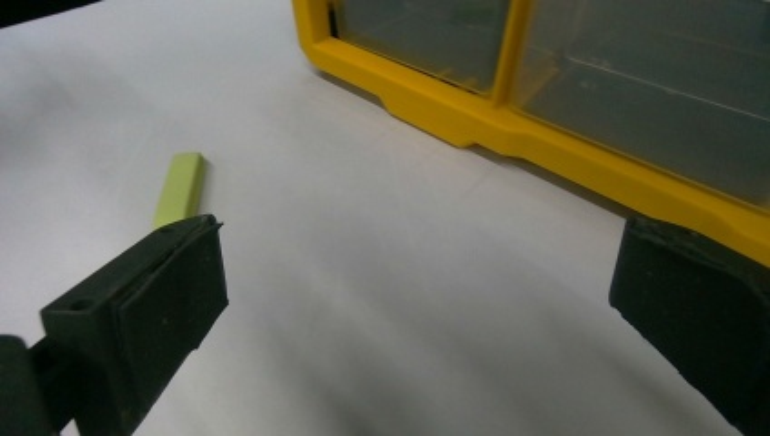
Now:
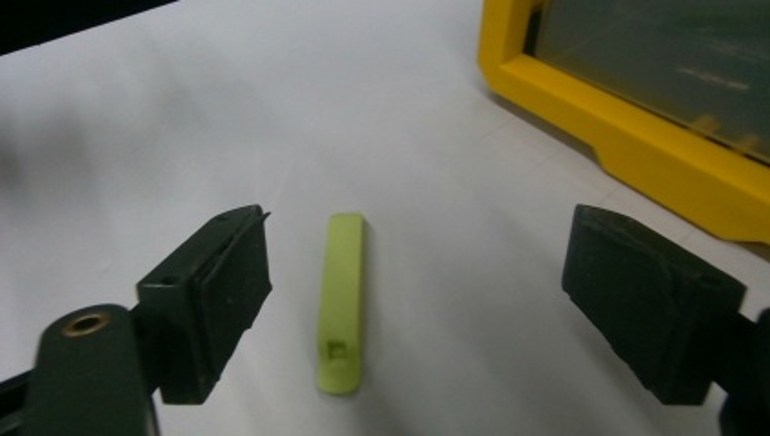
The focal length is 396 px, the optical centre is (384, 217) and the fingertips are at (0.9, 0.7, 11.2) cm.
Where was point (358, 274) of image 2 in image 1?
[189, 196]
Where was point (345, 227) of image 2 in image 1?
[183, 161]
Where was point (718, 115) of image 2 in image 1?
[455, 67]
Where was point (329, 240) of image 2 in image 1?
[169, 172]
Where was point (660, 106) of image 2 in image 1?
[417, 63]
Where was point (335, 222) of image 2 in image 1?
[175, 160]
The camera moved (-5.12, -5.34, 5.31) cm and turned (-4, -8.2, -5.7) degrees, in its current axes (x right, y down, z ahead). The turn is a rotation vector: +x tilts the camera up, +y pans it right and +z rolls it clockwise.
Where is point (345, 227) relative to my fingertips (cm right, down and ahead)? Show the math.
Same point in image 1: (183, 161)
Lens distortion: small
Without the rotation = (183, 161) rotated by (4, 8.2, 5.7) degrees = (255, 120)
Disparity in y = 120 - 227 = -107 px
Pixels from centre = 120 - 217 = -97 px
Depth = (focal length × move down - pixels from centre × move ahead) / disparity = (396 × (-5.34) - (-97) × 5.31) / (-107) = (-2114.64 - (-515.07)) / (-107) = -1599.57 / (-107) = 14.9 cm
Right of the camera = (x - centre x) × depth / focal length = (345 - 384) × 14.9 / 396 = -1.5 cm
Down from the camera = (y - centre y) × depth / focal length = (227 - 217) × 14.9 / 396 = 0.4 cm
From the fingertips = (right, down, depth) - fingertips = (-1.5, 0.4, 14.9) - (0.9, 0.7, 11.2) = (-2.4, -0.3, 3.7) cm
Is that point where the fingertips would close? no
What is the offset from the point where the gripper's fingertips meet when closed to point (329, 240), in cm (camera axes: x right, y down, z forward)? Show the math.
Same point in image 1: (169, 172)
Lens distortion: small
Without the rotation = (169, 172) rotated by (4, 8.2, 5.7) degrees = (242, 130)
Disparity in y = 130 - 240 = -110 px
Pixels from centre = 130 - 217 = -87 px
Depth = (focal length × move down - pixels from centre × move ahead) / disparity = (396 × (-5.34) - (-87) × 5.31) / (-110) = (-2114.64 - (-461.97)) / (-110) = -1652.67 / (-110) = 15.0 cm
Right of the camera = (x - centre x) × depth / focal length = (329 - 384) × 15.0 / 396 = -2.1 cm
Down from the camera = (y - centre y) × depth / focal length = (240 - 217) × 15.0 / 396 = 0.9 cm
From the fingertips = (right, down, depth) - fingertips = (-2.1, 0.9, 15.0) - (0.9, 0.7, 11.2) = (-3.0, 0.2, 3.8) cm
Is that point where the fingertips would close? no
